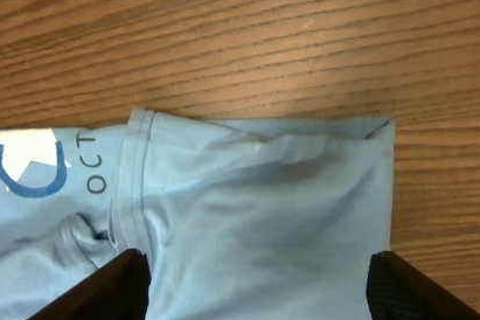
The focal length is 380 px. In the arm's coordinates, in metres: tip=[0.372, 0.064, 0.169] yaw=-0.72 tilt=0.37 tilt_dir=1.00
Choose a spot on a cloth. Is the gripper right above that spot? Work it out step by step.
Cloth: at (245, 201)
Where the gripper would land: (271, 164)
Error right in the image ≈ -0.018 m
Error up in the image ≈ -0.026 m
Image right, in the arm's axes = (cos(yaw), sin(yaw)) = (cos(-0.72), sin(-0.72)) = (0.752, -0.659)
Image up, in the arm's axes = (-sin(yaw), cos(yaw)) = (0.659, 0.752)
Move = error right · image right + error up · image up = -0.018 · (0.752, -0.659) + (-0.026) · (0.659, 0.752) = (-0.031, -0.008) m
New position = tip + move = (0.372, 0.064) + (-0.031, -0.008) = (0.341, 0.056) m
Distance to move = √((-0.031)² + (-0.008)²) = 0.032 m
Lined up (within 0.02 m)? 0.032 ≥ 0.02, so no
